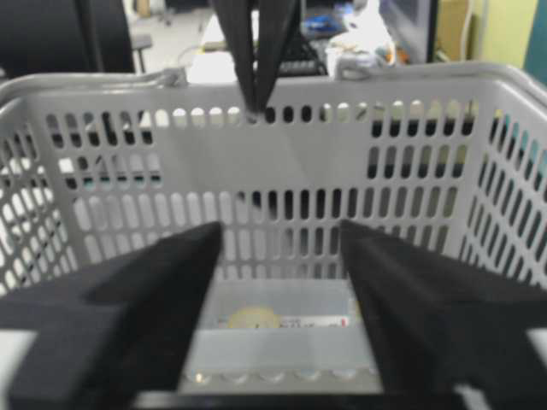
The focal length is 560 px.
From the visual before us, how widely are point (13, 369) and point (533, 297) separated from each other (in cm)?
7.9

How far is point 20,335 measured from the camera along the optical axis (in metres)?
0.08

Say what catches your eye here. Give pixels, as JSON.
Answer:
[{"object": "tape", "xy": [251, 318]}, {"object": "basket wall", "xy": [256, 170]}]

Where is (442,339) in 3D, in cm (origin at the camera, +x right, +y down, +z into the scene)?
(2.6, 1.9, 8.4)

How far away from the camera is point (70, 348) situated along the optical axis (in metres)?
0.08

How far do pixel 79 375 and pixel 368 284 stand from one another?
0.237ft

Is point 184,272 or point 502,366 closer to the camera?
point 502,366

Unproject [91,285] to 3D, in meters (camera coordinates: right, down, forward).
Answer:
(-0.030, 0.012, 0.094)

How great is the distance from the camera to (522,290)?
3.57 inches

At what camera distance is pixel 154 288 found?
0.10m

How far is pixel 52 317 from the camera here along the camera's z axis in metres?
0.08

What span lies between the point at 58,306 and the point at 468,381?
0.06 meters

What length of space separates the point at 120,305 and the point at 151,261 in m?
0.02

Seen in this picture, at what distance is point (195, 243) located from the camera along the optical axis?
12.9 centimetres

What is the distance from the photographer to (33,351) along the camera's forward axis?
0.08m

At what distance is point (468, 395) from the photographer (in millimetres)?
78

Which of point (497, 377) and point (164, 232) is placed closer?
point (497, 377)
